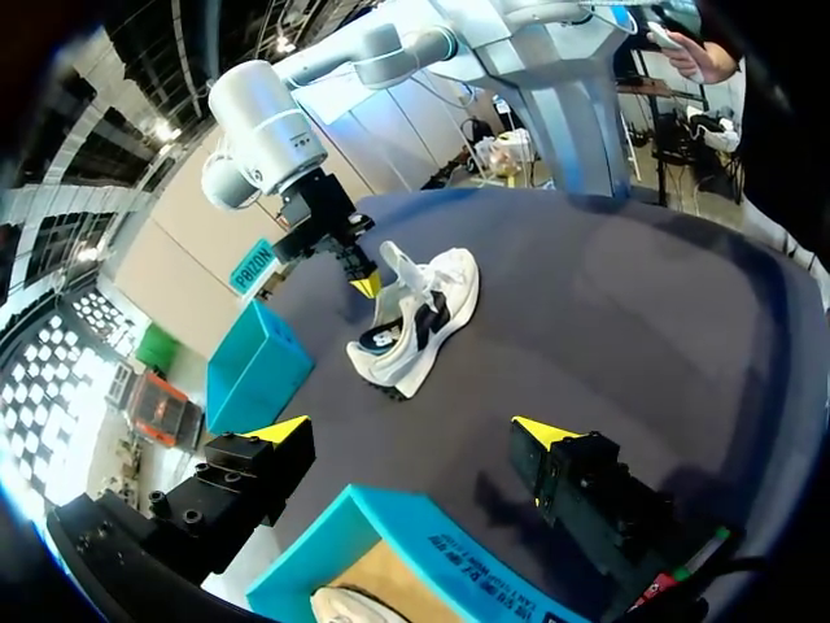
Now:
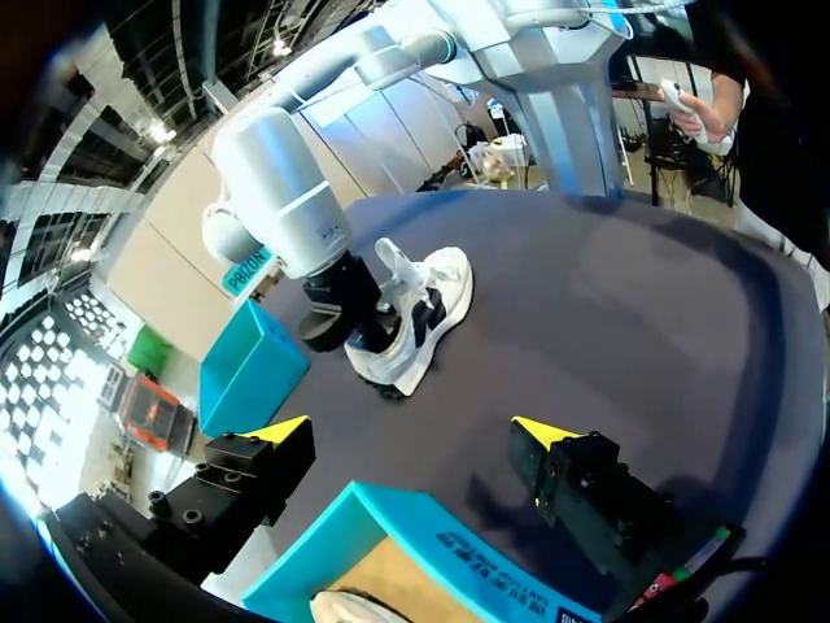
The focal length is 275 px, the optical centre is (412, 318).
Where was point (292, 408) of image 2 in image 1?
[295, 407]
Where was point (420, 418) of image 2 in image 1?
[421, 419]
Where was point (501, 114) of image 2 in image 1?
[506, 109]
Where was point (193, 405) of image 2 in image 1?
[202, 402]
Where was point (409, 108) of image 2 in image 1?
[415, 105]
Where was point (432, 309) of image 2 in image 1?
[436, 313]
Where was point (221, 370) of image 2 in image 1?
[227, 369]
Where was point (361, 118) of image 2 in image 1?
[366, 115]
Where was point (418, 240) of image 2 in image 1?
[423, 241]
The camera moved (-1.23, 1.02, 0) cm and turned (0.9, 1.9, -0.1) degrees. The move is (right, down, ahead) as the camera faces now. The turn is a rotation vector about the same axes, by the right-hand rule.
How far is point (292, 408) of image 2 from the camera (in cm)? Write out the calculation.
Same point in image 1: (295, 407)
Lens distortion: too large to triangulate
Estimated depth ≈ 55.3 cm
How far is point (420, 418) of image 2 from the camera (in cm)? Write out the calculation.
Same point in image 1: (421, 419)
Lens distortion: small
With the camera's turn undone = (421, 419) rotated by (-0.9, -1.9, 0.1) degrees = (412, 424)
Shift in x = 412 - 420 = -8 px, too small to triangulate
Estimated depth ≈ 38.8 cm
